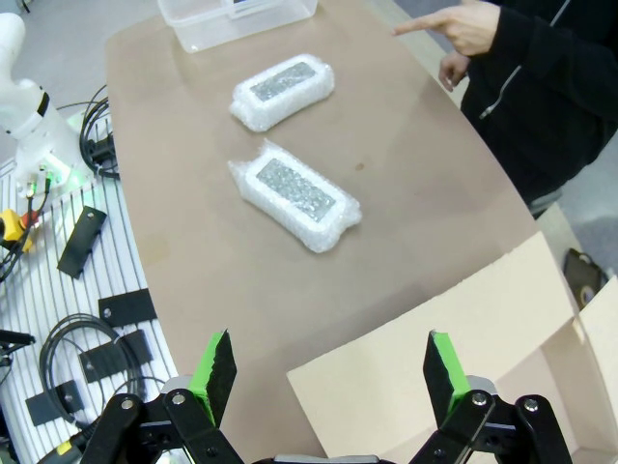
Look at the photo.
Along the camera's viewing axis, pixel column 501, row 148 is 653 mm out.
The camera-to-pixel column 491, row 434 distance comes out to 81 mm.
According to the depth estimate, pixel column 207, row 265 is 470 mm from the camera.
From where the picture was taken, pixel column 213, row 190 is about 509 mm away.
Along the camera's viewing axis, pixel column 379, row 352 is 318 mm out.
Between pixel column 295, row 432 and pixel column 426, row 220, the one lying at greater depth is pixel column 426, row 220.
